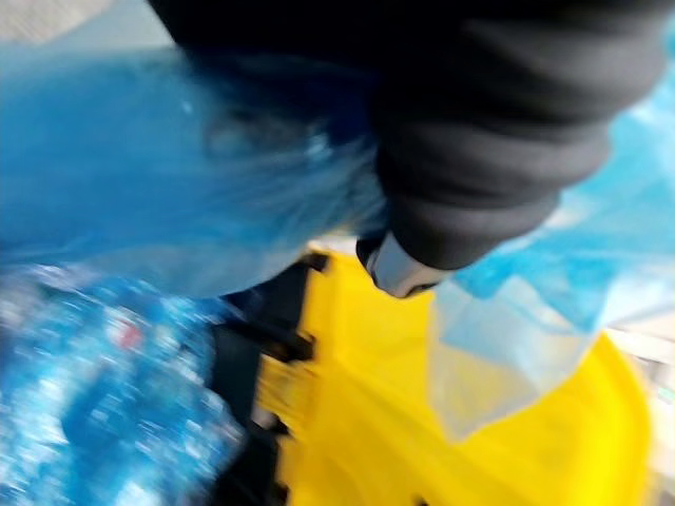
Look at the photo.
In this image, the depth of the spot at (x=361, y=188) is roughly 94 millimetres.
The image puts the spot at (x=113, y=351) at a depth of 298 millimetres.
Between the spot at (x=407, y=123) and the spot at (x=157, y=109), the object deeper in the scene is the spot at (x=157, y=109).
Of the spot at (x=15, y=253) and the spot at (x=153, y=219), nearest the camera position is the spot at (x=153, y=219).
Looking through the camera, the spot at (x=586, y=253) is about 101 millimetres away.
